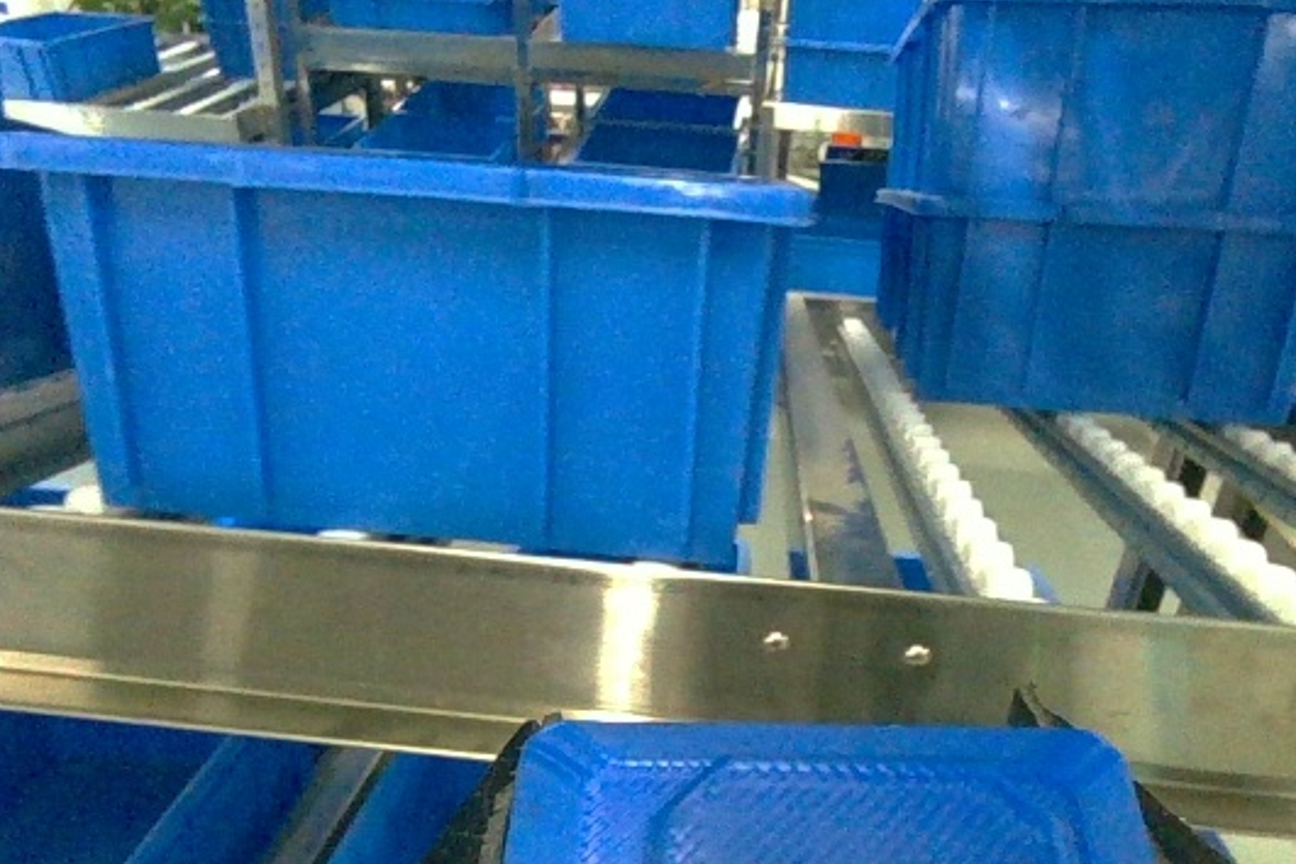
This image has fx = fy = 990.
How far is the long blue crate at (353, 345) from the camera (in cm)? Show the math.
Physical size ≈ 31.0 cm
Edge pixels: (71, 326), (770, 374)
Size in pixels = √((770 - 71)² + (374 - 326)²) = 701 px
Distance = focal length · physical size / size in pixels = 990 · 31.0 / 701 = 43.8 cm
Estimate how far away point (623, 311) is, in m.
0.41
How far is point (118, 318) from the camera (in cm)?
43.1
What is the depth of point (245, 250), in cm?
41.2
